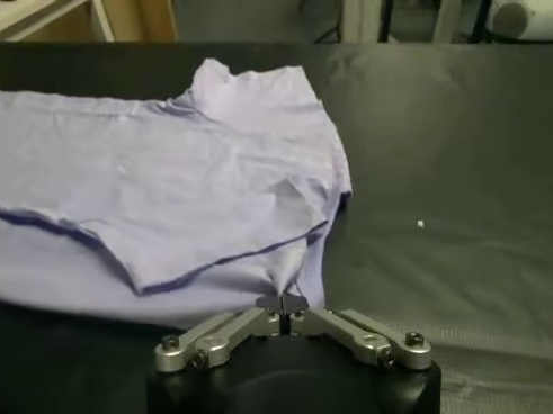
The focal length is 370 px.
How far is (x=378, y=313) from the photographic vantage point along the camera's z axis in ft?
0.868

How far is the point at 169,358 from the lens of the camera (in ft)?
0.482

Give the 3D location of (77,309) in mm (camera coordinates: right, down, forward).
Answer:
(-146, 75, 263)

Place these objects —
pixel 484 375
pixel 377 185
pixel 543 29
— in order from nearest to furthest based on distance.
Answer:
pixel 484 375
pixel 377 185
pixel 543 29

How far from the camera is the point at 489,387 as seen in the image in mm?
225

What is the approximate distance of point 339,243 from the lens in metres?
0.310

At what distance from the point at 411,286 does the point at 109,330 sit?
0.736 feet

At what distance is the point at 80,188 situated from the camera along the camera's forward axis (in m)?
0.357

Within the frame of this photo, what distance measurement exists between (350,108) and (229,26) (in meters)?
2.884

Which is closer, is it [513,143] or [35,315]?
[35,315]

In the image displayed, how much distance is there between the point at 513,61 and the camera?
518 mm

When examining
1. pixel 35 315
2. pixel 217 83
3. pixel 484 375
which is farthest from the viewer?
pixel 217 83

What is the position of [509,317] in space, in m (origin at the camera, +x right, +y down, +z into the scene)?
(0.160, 0.076, 0.257)

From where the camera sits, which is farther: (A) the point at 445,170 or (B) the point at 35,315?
(A) the point at 445,170

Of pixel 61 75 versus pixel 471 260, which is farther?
pixel 61 75

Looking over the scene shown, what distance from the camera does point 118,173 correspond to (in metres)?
0.369

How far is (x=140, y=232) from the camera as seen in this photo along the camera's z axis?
29.5 cm

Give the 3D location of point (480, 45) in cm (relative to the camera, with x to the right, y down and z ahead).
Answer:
(30.0, -23.8, 55.8)

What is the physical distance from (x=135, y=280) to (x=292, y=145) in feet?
0.646

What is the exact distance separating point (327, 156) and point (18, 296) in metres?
0.289

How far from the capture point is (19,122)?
46.4 centimetres

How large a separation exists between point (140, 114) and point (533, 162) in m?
0.434

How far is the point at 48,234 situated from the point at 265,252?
7.66 inches
